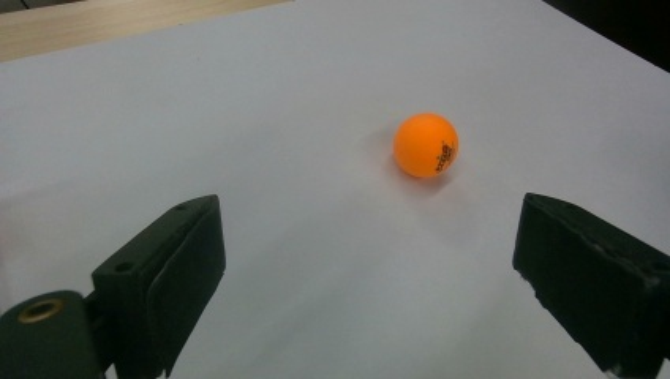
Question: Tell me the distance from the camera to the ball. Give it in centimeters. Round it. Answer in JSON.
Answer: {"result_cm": 20}

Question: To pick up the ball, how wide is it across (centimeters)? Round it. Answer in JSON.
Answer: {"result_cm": 4}

